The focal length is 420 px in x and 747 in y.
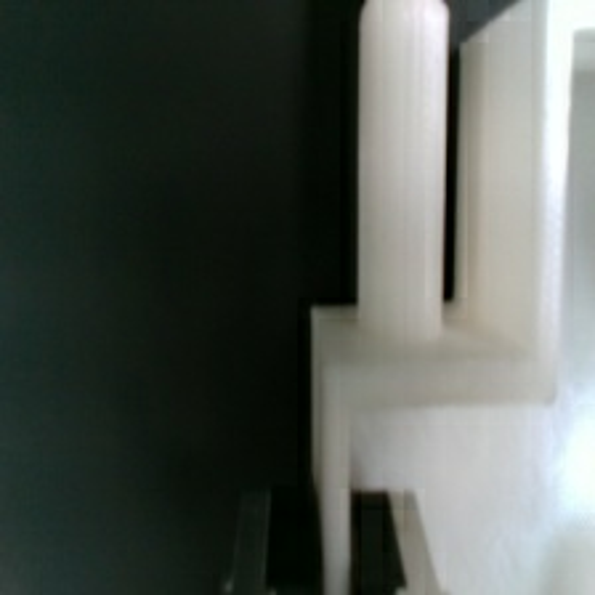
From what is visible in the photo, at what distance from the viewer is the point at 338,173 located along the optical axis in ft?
0.288

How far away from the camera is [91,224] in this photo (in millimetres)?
86

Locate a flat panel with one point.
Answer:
[511, 160]

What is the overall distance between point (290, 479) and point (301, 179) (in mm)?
38

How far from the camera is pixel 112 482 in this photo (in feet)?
0.303

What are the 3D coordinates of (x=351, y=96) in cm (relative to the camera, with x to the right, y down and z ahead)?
(1.0, -2.3, 8.6)

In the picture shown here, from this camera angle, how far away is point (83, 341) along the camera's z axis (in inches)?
3.50

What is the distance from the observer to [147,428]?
0.091 m

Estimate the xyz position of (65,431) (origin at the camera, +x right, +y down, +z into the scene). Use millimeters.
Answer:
(-51, 17, 91)

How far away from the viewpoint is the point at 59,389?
90 millimetres

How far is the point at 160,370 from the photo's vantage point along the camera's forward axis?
0.090 m

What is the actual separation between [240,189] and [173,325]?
0.022 m

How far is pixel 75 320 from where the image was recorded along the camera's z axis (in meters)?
0.088

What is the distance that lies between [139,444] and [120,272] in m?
0.022

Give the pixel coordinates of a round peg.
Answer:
[399,160]

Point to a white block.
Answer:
(439, 399)
